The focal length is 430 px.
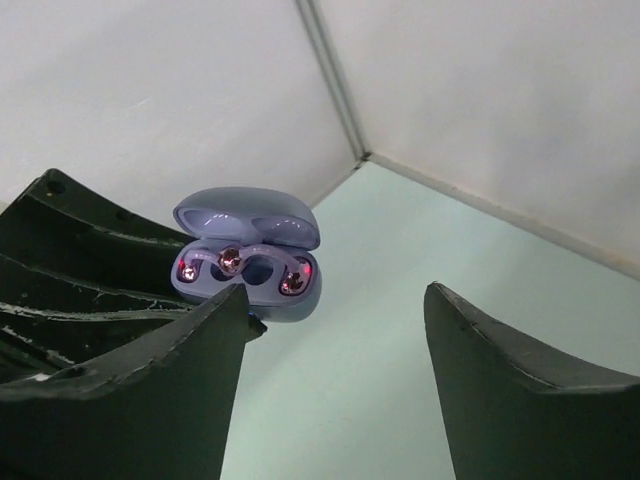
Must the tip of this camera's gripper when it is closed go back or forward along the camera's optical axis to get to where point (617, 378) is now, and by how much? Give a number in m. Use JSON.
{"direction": "back", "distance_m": 0.082}

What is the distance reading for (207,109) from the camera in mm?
737

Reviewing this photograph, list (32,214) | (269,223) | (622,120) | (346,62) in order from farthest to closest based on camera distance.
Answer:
1. (346,62)
2. (622,120)
3. (32,214)
4. (269,223)

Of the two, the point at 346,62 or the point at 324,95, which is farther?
the point at 324,95

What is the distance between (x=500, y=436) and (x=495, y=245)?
631 mm

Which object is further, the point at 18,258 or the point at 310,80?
the point at 310,80

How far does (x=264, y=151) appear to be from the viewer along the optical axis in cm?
83.9

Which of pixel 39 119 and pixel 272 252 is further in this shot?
pixel 39 119

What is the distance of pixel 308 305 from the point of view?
0.557 feet

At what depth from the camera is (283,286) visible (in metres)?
0.168

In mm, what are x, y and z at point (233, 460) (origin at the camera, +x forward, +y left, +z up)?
(590, 118, -302)

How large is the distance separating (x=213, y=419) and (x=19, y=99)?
0.646 m

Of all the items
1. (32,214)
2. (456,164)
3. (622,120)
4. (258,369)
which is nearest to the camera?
(32,214)

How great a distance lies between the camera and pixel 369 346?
628 millimetres

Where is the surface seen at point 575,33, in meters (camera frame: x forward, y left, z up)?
(0.431, -0.265, 0.214)

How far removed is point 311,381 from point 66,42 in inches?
22.57

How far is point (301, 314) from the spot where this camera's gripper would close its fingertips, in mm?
28

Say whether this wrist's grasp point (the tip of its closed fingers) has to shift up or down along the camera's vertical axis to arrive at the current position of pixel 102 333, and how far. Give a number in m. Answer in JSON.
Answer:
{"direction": "down", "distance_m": 0.021}

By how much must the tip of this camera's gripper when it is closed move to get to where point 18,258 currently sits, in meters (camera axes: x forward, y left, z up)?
(0.035, 0.132, 0.010)

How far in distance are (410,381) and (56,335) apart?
478 mm

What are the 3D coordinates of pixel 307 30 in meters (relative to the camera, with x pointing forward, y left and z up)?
(0.773, 0.022, 0.376)

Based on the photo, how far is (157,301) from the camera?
18.1cm

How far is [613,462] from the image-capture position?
0.052 meters

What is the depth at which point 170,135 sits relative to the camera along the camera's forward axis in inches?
28.38

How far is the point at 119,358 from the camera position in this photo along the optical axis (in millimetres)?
84

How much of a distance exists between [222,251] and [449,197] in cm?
65.5

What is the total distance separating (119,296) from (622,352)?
55.8 centimetres
